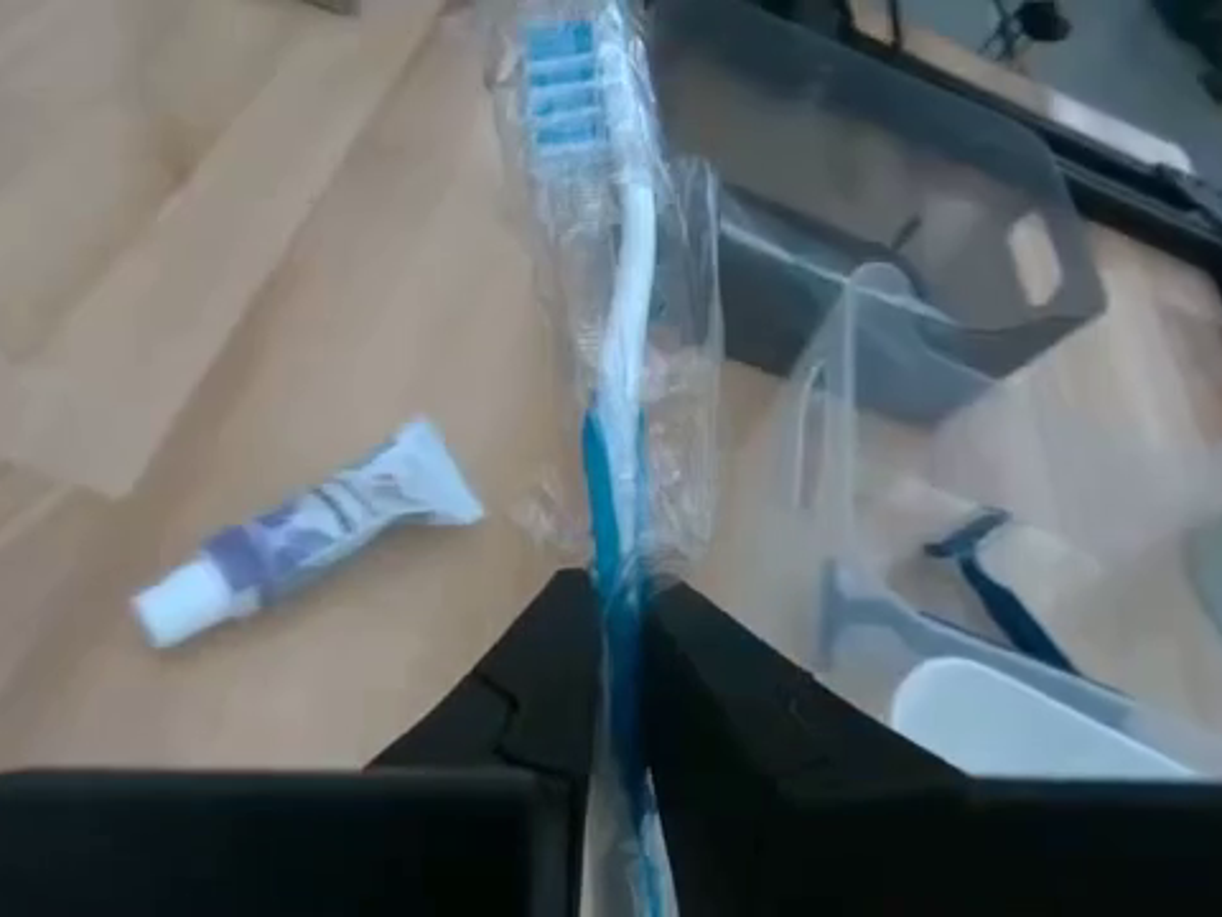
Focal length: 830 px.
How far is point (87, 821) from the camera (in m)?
0.033
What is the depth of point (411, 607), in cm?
24.4
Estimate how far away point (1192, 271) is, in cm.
55.1
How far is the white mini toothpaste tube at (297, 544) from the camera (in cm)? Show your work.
Physical size ≈ 9.8 cm
Edge pixels: (140, 623), (454, 466)
Apparent size = √((454 − 140)² + (623 − 466)²) = 351 px
Depth = focal length × physical size / apparent size = 830 × 9.8 / 351 = 23.2 cm
